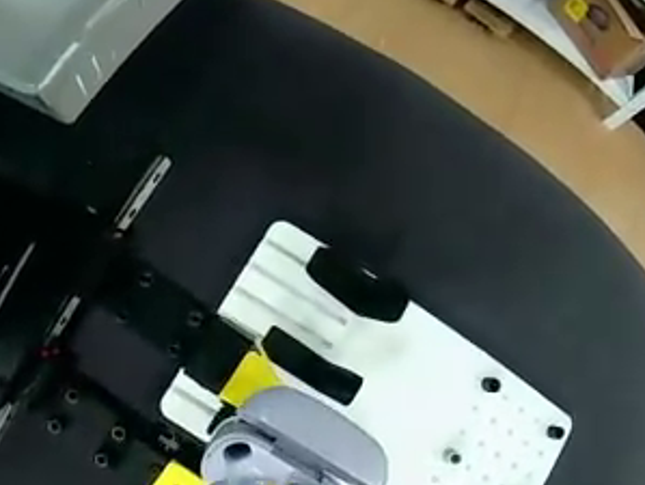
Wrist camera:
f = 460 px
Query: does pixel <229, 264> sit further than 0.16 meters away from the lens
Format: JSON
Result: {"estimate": true}
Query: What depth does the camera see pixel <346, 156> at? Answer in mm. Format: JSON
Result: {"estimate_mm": 354}
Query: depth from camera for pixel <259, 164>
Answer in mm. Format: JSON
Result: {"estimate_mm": 339}
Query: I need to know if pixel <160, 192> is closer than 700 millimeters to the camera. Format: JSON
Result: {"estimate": true}
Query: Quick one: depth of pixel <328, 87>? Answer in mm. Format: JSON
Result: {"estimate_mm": 369}
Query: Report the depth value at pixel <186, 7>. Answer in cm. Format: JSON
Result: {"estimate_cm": 37.2}
